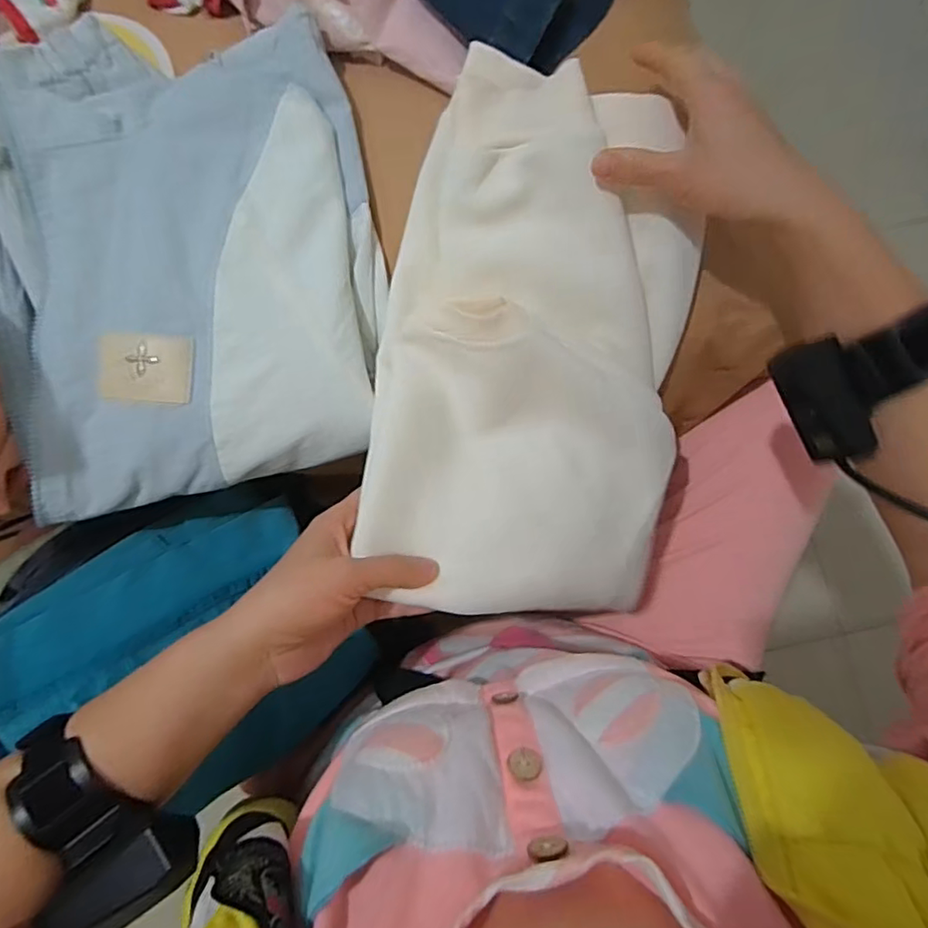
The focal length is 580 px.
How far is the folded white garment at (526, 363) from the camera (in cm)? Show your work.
Opposite edges: (572, 59), (498, 615)
Physical size ≈ 37.9 cm
Size in the image = √((572 - 498)² + (615 - 59)²) = 561 px
Distance = focal length × physical size / size in the image = 580 × 37.9 / 561 = 39.2 cm
